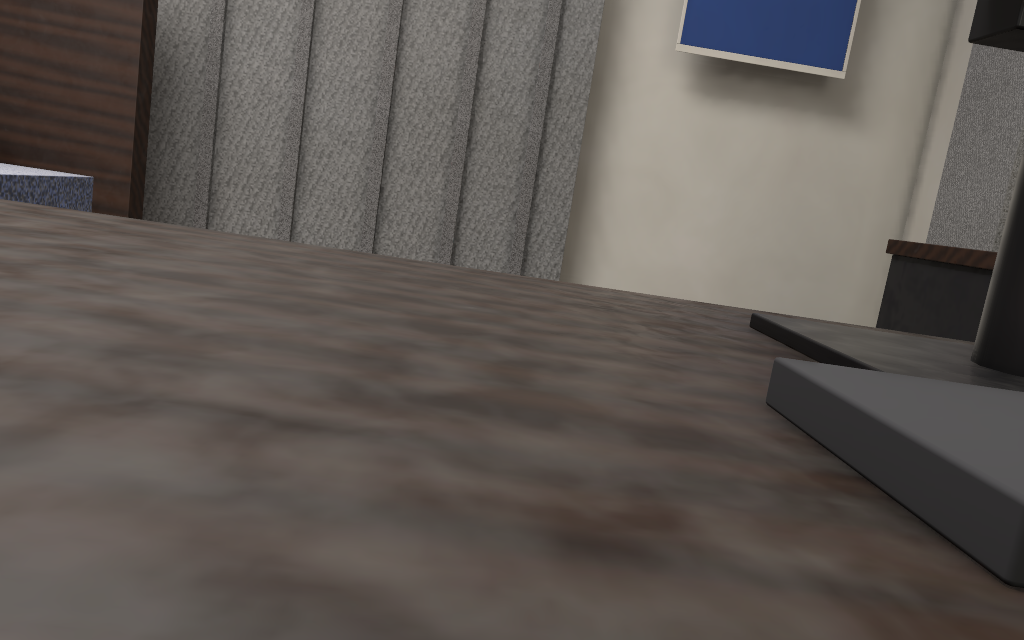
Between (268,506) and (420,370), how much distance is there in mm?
142

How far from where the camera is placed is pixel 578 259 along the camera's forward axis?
2358 mm

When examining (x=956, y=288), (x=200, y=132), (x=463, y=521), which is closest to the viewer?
(x=463, y=521)

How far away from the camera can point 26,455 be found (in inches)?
6.84

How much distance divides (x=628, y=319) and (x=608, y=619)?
40.9 centimetres

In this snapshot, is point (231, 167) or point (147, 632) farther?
point (231, 167)

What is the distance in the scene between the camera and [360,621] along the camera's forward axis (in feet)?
0.425

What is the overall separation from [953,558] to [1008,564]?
14 mm

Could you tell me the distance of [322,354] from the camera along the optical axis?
0.308 metres

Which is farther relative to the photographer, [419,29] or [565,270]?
[565,270]

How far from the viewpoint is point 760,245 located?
237.3 centimetres

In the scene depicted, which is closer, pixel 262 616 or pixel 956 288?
pixel 262 616

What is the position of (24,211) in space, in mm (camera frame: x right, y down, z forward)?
(-398, -89, 630)

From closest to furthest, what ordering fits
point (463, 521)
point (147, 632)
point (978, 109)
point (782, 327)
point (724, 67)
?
1. point (147, 632)
2. point (463, 521)
3. point (782, 327)
4. point (978, 109)
5. point (724, 67)

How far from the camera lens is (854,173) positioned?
7.704ft

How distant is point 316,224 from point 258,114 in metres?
0.331

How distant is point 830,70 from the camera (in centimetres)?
217.2

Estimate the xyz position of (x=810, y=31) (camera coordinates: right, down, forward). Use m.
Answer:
(0.833, -0.805, 2.155)

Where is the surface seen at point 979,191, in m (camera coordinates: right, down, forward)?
(1.129, -0.310, 1.864)

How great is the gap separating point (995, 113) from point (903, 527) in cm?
201.6

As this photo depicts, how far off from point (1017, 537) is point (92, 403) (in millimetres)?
239

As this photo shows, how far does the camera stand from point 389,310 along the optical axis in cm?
43.1

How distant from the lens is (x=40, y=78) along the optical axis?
1756 mm
